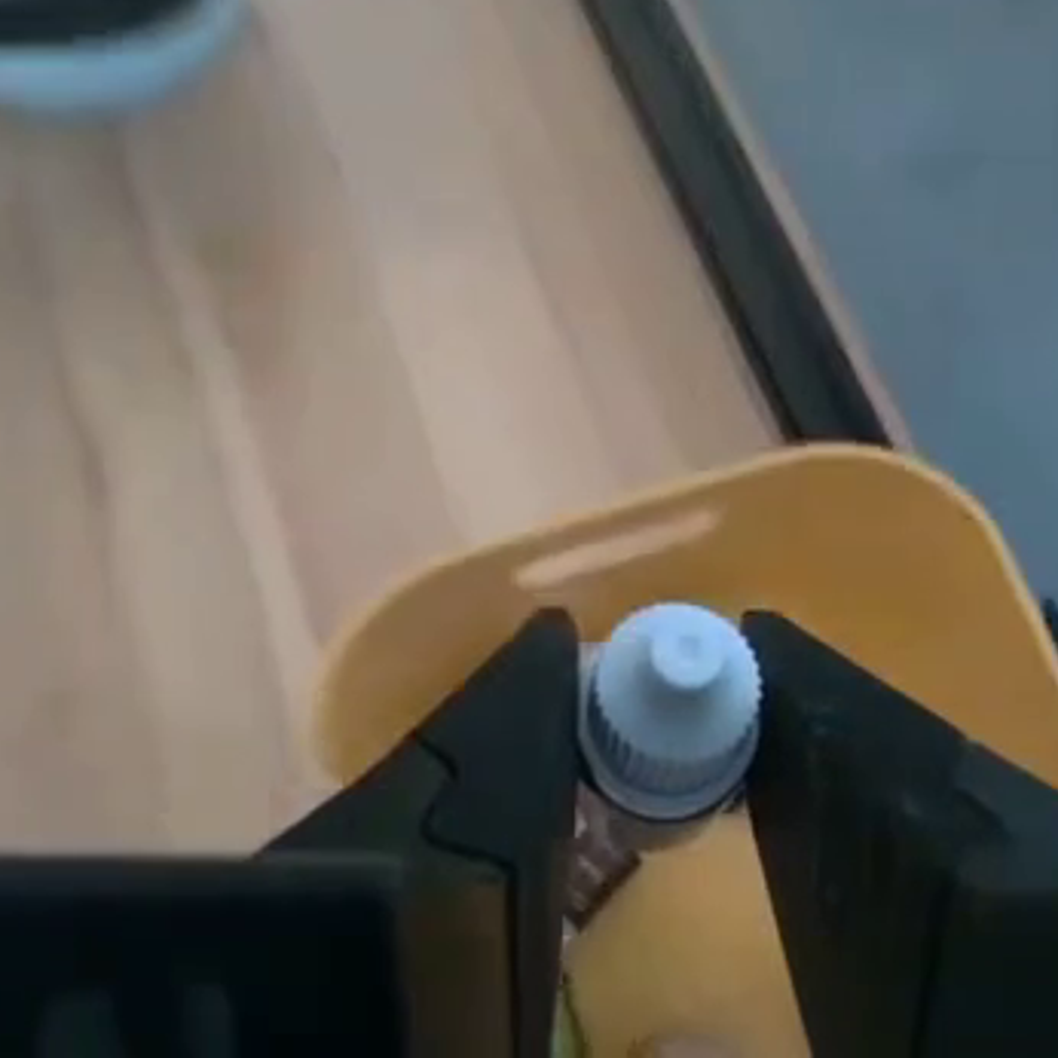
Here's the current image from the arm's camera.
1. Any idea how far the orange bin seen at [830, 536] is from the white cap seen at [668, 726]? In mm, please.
Estimated: 168 millimeters.
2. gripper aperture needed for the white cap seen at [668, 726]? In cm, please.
1.5 centimeters or so.
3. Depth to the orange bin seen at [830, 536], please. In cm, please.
Depth: 24.1 centimeters.
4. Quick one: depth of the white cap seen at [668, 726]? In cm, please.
I'd say 8.3 centimeters.
